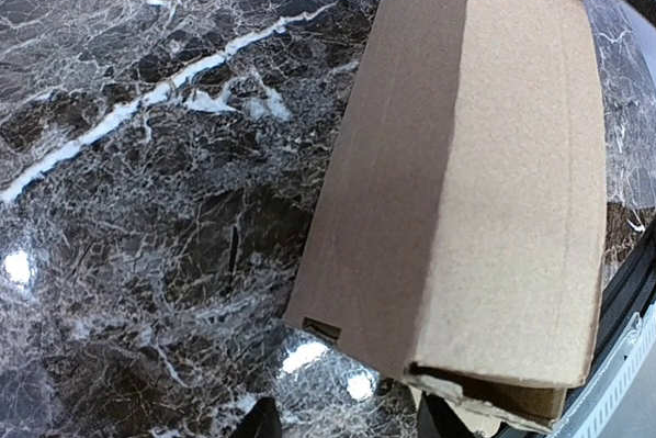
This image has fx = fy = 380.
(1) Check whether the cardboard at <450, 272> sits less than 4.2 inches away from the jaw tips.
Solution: yes
